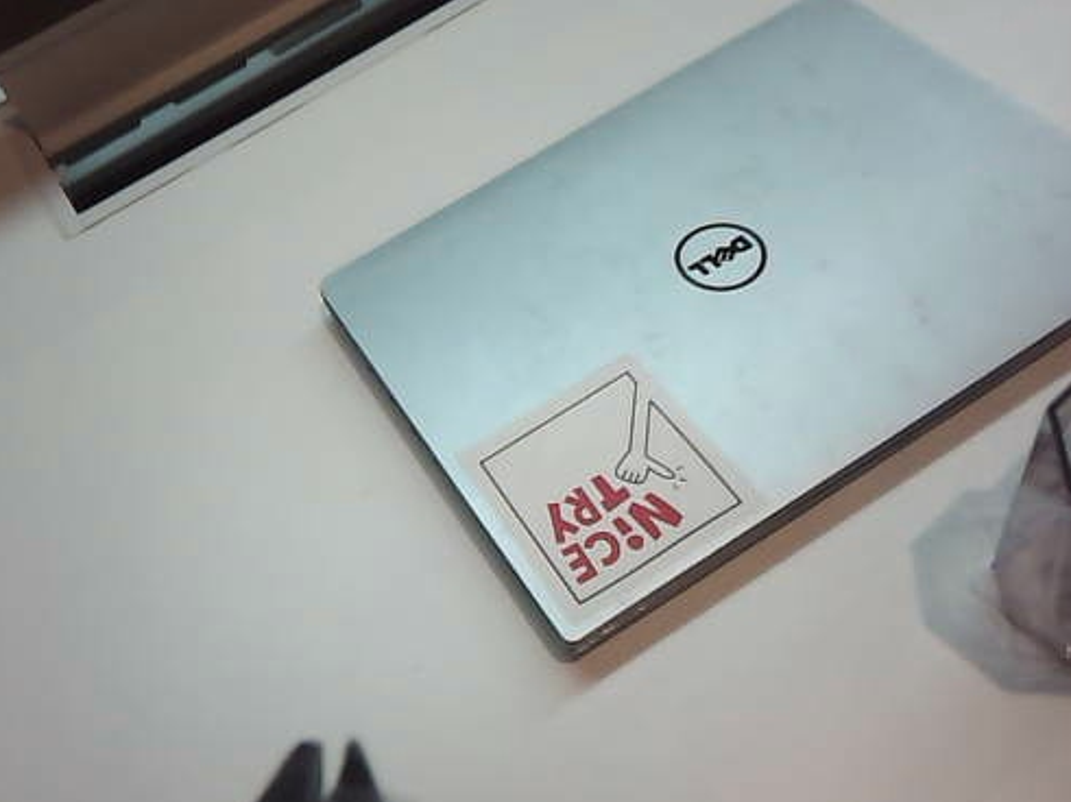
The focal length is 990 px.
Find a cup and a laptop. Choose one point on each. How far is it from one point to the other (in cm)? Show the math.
Cup: at (1052, 556), depth ≈ 37.2 cm
Laptop: at (736, 295), depth ≈ 44.4 cm
Offset across the image ≈ 14.1 cm
Depth offset = 44.4 - 37.2 = 7.2 cm
Straight-line distance = √(offset across the image² + depth offset²) = √(14.1² + 7.2²) = 15.8 cm
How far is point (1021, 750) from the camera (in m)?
0.342
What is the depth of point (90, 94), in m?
0.646
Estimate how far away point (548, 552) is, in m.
0.396
